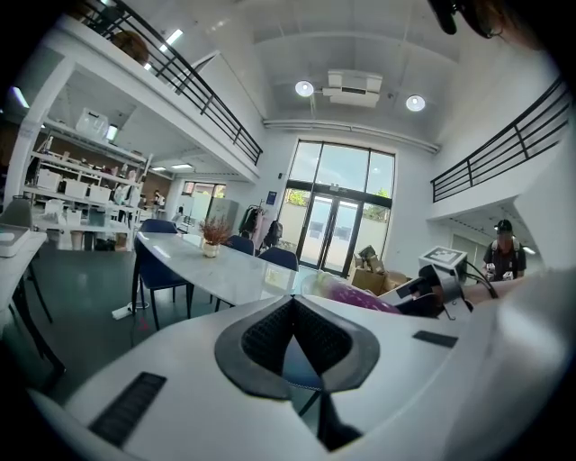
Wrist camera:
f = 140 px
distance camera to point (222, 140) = 9.2 ft.
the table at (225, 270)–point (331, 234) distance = 12.7 ft.
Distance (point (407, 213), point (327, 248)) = 9.0 ft.
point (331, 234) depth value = 13.7 ft.
